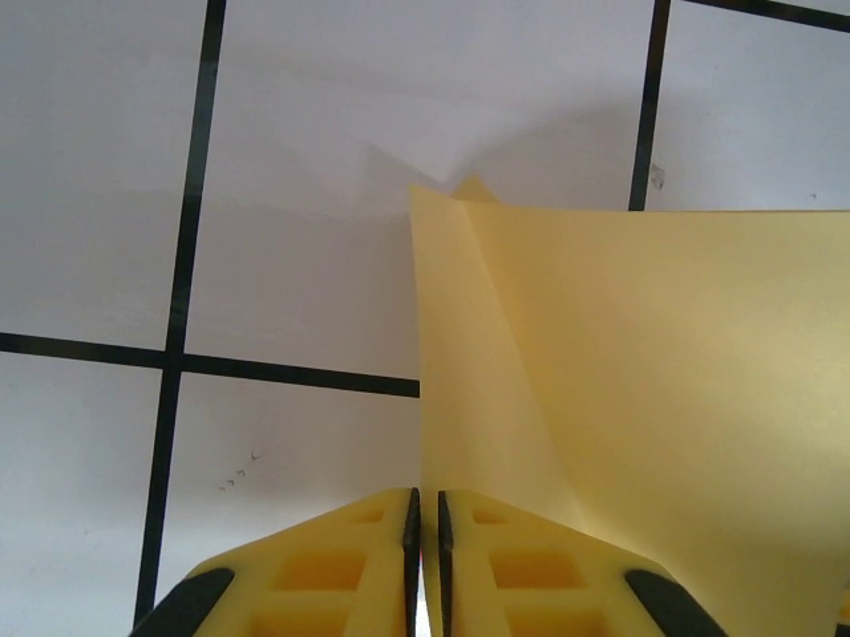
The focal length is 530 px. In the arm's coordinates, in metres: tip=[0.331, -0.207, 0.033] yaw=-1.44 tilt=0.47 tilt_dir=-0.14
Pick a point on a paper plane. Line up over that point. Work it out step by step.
Paper plane: at (638, 372)
Where the gripper would land: (415, 473)
Offset right in the picture ≈ 0.052 m
Offset up in the picture ≈ 0.022 m
Picture right, in the arm's axes = (cos(yaw), sin(yaw)) = (cos(-1.44), sin(-1.44)) = (0.130, -0.991)
Picture up, in the arm's axes = (-sin(yaw), cos(yaw)) = (0.991, 0.130)
Move = offset right * picture right + offset up * picture up = 0.052 * (0.130, -0.991) + 0.022 * (0.991, 0.130) = (0.029, -0.049) m
Target = tip + move = (0.331, -0.207) + (0.029, -0.049) = (0.360, -0.256) m
Distance to move = sqrt(0.029^2 + (-0.049)^2) = 0.057 m
Lined up before the move (within 0.02 m)? 0.057 >= 0.02, so no
